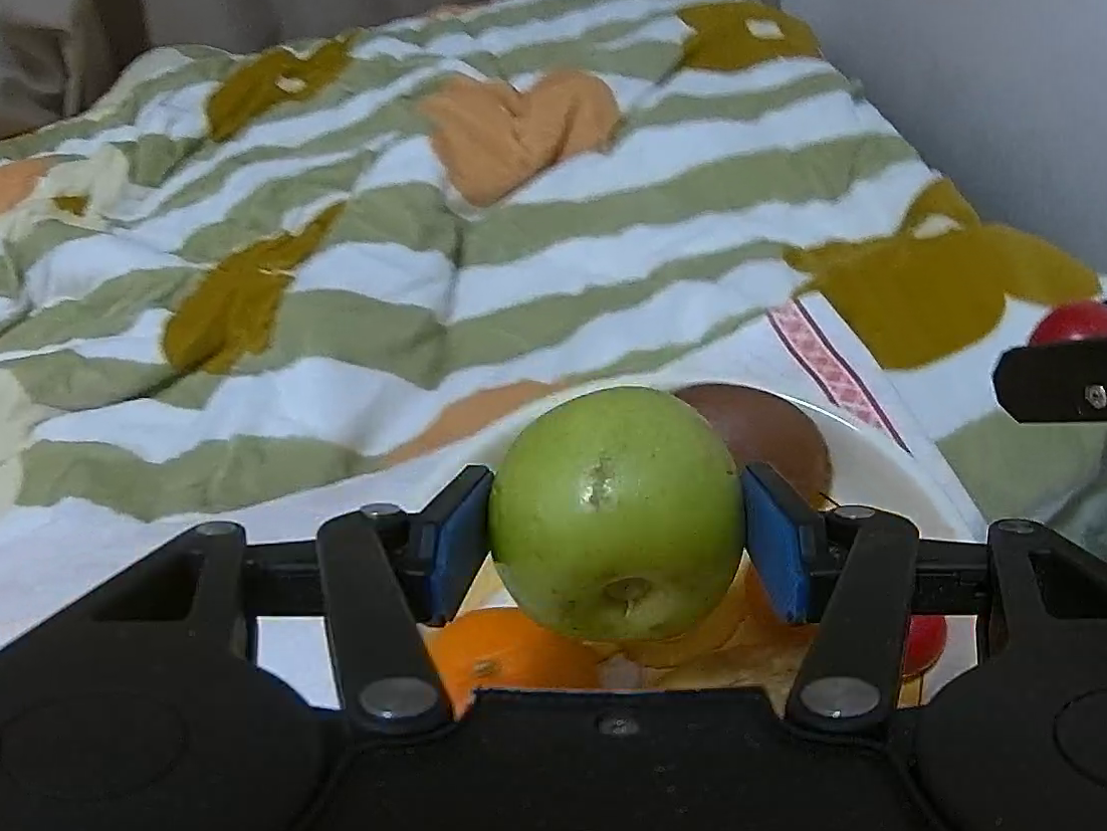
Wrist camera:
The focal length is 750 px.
**Question:** How wide is the large green apple, for grasping purposes?
a) 2.4 centimeters
b) 4.6 centimeters
**Answer:** b

**Question:** Of the two, the large green apple and the orange at <491, 647>, which is closest to the camera?
a) the large green apple
b) the orange
**Answer:** a

